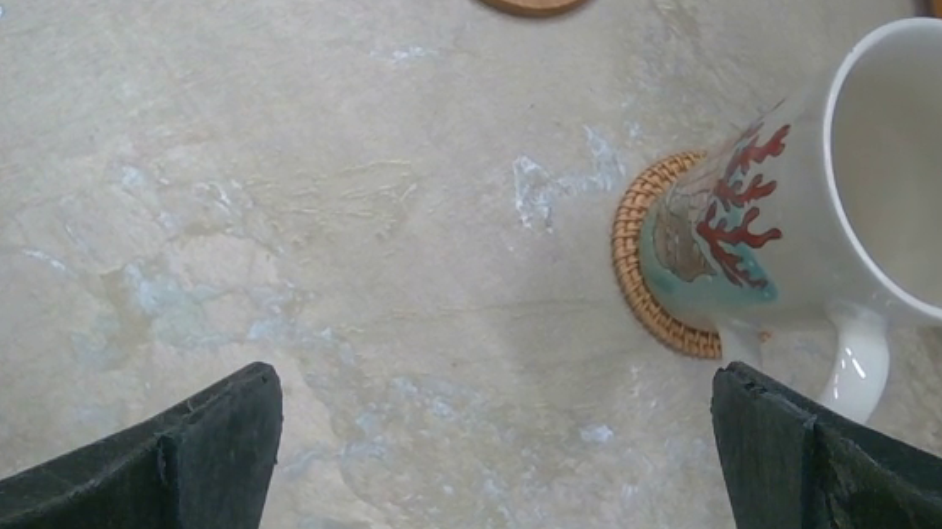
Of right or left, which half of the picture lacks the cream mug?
left
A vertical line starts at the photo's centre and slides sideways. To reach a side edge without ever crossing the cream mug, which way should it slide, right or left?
left
